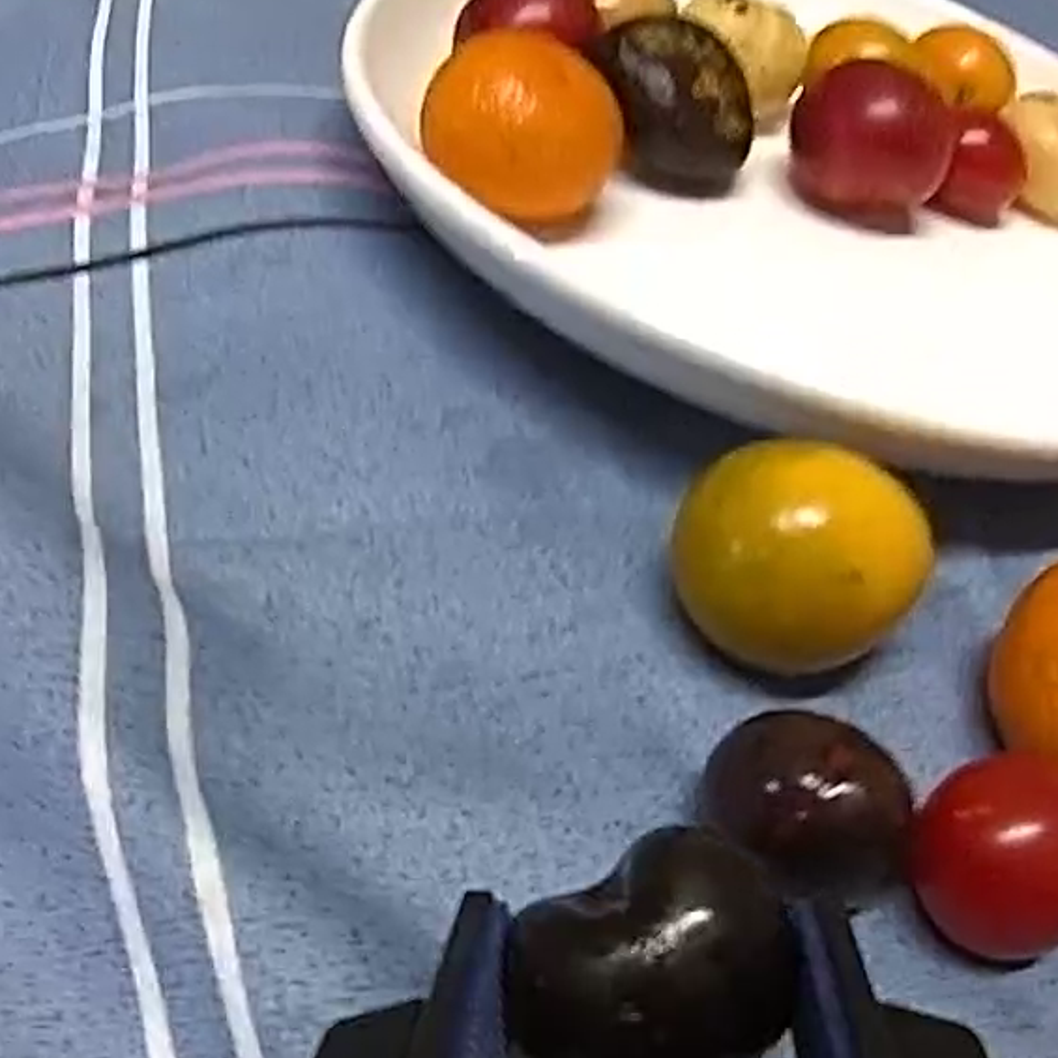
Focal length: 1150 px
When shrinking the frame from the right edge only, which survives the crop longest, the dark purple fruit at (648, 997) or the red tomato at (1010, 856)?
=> the dark purple fruit
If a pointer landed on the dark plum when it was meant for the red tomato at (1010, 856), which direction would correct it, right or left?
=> right
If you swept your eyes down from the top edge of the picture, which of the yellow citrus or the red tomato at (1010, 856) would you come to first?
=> the yellow citrus
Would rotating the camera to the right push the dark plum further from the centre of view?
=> no
